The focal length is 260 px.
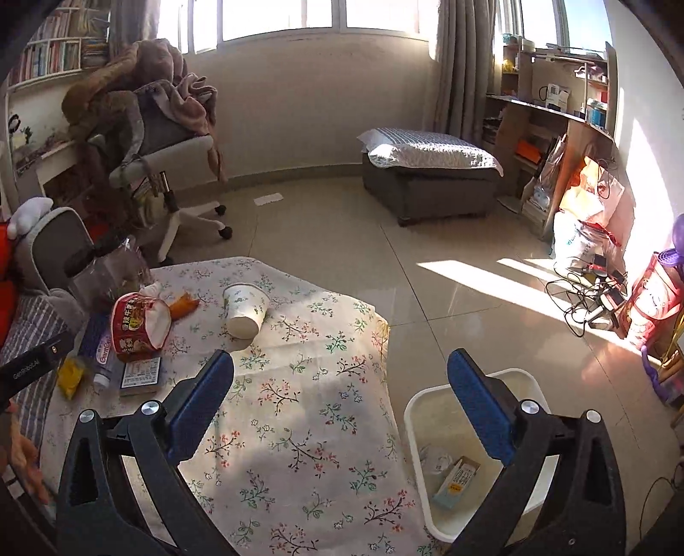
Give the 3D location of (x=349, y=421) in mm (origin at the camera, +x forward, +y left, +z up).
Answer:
(285, -9, -171)

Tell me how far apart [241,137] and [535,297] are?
1.86m

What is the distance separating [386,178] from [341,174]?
628 millimetres

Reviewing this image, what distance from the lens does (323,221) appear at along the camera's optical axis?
4.067 ft

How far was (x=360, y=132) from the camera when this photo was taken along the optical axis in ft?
5.17

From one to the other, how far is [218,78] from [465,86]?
1.57m

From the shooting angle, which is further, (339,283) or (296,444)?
(339,283)

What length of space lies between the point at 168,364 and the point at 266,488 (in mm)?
261

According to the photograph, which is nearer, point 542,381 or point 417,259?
point 542,381

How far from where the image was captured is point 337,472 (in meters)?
0.24

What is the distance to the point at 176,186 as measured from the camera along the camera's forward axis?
160.8cm

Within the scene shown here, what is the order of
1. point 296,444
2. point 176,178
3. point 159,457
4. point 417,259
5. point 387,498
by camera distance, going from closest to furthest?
point 159,457 < point 387,498 < point 296,444 < point 417,259 < point 176,178

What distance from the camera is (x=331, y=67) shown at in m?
1.26

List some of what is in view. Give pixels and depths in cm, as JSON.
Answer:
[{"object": "bin", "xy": [428, 411], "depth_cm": 32.5}]

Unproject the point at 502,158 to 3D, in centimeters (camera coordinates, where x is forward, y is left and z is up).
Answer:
(138.2, -107.1, 80.4)

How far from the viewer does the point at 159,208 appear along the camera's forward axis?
1450mm

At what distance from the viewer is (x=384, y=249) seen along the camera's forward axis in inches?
41.02

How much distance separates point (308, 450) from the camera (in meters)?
0.26
